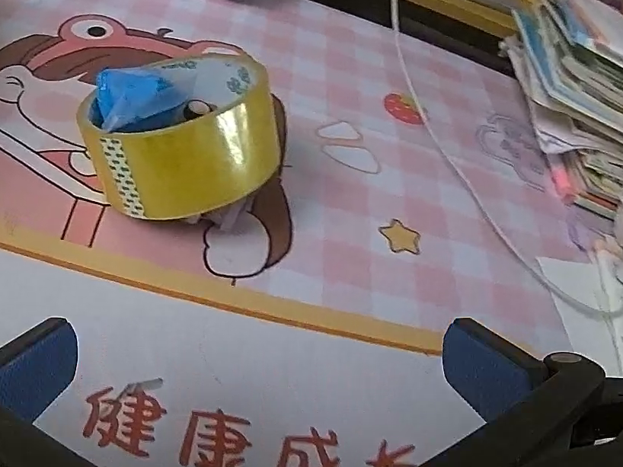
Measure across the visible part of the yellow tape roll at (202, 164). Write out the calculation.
Actual size ~ 8.3 cm
Opposite edges: (92, 162), (273, 114)
Size in pixels = sqrt((273 - 92)**2 + (162 - 114)**2) = 187 px
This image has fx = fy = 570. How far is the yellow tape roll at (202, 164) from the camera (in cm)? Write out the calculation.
Distance = focal length * actual size / size in pixels = 570 * 8.3 / 187 = 25.3 cm
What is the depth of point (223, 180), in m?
0.25
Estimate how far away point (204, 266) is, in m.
0.26
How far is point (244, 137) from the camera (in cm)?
24.5
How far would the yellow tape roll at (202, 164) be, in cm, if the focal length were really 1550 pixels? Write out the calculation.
Distance = focal length * actual size / size in pixels = 1550 * 8.3 / 187 = 68.8 cm
